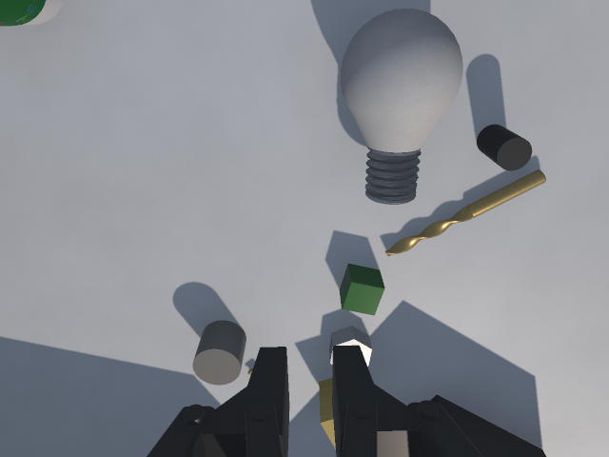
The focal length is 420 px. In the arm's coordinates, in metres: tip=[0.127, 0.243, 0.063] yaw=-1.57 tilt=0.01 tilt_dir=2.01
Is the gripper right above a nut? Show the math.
Nut: at (351, 338)
Going straight down, the gripper lands at: (308, 200)
Gap right in the picture ~ 0.026 m
Gap up in the picture ~ -0.092 m
Picture right, in the arm's axes = (cos(yaw), sin(yaw)) = (cos(-1.57), sin(-1.57)) = (0.001, -1.000)
Picture up, in the arm's axes = (-sin(yaw), cos(yaw)) = (1.000, 0.001)
Move = gap right * picture right + gap up * picture up = 0.026 * (0.001, -1.000) + (-0.092) * (1.000, 0.001) = (-0.092, -0.026) m
Goal = tip + move = (0.127, 0.243) + (-0.092, -0.026) = (0.035, 0.217) m
Length of the move = sqrt((-0.092)**2 + (-0.026)**2) = 0.096 m
Lined up (within 0.02 m)? 0.096 >= 0.02, so no
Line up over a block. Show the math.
Block: at (362, 289)
Going straight down, the gripper lands at: (308, 200)
Gap right in the picture ~ 0.030 m
Gap up in the picture ~ -0.049 m
Picture right, in the arm's axes = (cos(yaw), sin(yaw)) = (cos(-1.57), sin(-1.57)) = (0.001, -1.000)
Picture up, in the arm's axes = (-sin(yaw), cos(yaw)) = (1.000, 0.001)
Move = gap right * picture right + gap up * picture up = 0.030 * (0.001, -1.000) + (-0.049) * (1.000, 0.001) = (-0.049, -0.030) m
Goal = tip + move = (0.127, 0.243) + (-0.049, -0.030) = (0.078, 0.213) m
Length of the move = sqrt((-0.049)**2 + (-0.030)**2) = 0.057 m
Already lined up (within 0.02 m)? 0.057 >= 0.02, so no
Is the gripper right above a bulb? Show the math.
Bulb: at (399, 94)
Going straight down, the gripper lands at: (308, 200)
Gap right in the picture ~ 0.037 m
Gap up in the picture ~ 0.066 m
Picture right, in the arm's axes = (cos(yaw), sin(yaw)) = (cos(-1.57), sin(-1.57)) = (0.001, -1.000)
Picture up, in the arm's axes = (-sin(yaw), cos(yaw)) = (1.000, 0.001)
Move = gap right * picture right + gap up * picture up = 0.037 * (0.001, -1.000) + 0.066 * (1.000, 0.001) = (0.066, -0.037) m
Goal = tip + move = (0.127, 0.243) + (0.066, -0.037) = (0.193, 0.206) m
Length of the move = sqrt(0.066**2 + (-0.037)**2) = 0.076 m
Lined up (within 0.02 m)? 0.076 >= 0.02, so no
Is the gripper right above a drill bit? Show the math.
Drill bit: at (472, 210)
Going straight down, the gripper lands at: (308, 200)
Gap right in the picture ~ 0.092 m
Gap up in the picture ~ -0.006 m
Picture right, in the arm's axes = (cos(yaw), sin(yaw)) = (cos(-1.57), sin(-1.57)) = (0.001, -1.000)
Picture up, in the arm's axes = (-sin(yaw), cos(yaw)) = (1.000, 0.001)
Move = gap right * picture right + gap up * picture up = 0.092 * (0.001, -1.000) + (-0.006) * (1.000, 0.001) = (-0.006, -0.092) m
Goal = tip + move = (0.127, 0.243) + (-0.006, -0.092) = (0.121, 0.151) m
Length of the move = sqrt((-0.006)**2 + (-0.092)**2) = 0.092 m
Lined up (within 0.02 m)? 0.092 >= 0.02, so no
